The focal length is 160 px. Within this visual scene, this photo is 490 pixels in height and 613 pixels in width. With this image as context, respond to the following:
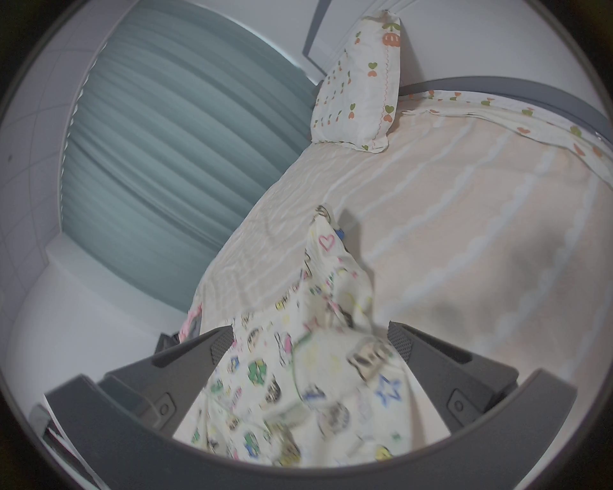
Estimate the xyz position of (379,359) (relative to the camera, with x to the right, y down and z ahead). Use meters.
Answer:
(0.062, 0.096, 0.116)

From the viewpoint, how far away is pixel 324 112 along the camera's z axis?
1.939 feet

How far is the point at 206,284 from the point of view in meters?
1.090

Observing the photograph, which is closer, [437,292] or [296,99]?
[437,292]

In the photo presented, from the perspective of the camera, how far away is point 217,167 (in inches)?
46.97

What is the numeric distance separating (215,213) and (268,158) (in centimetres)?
70.5

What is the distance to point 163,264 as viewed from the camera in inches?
64.26

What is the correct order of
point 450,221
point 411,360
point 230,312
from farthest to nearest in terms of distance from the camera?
point 230,312 → point 450,221 → point 411,360

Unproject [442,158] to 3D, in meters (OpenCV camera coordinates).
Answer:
(0.214, -0.136, 0.193)

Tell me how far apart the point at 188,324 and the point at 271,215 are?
0.732 meters

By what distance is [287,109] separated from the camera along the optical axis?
3.506 ft

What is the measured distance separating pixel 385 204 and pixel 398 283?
133 millimetres

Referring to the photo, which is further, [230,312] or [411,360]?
[230,312]

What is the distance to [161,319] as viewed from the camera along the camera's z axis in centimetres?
182.2

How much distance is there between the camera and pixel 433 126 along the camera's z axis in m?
0.234

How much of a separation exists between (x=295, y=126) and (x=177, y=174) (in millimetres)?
1091

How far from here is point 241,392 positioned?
0.721ft

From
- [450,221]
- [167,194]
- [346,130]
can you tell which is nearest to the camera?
[450,221]

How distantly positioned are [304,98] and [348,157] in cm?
109.9

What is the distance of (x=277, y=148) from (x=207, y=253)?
1.296 meters

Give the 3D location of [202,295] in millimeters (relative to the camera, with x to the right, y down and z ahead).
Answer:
(-698, 340, 981)

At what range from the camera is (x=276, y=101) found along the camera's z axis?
3.319ft

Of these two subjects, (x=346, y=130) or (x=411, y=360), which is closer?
(x=411, y=360)
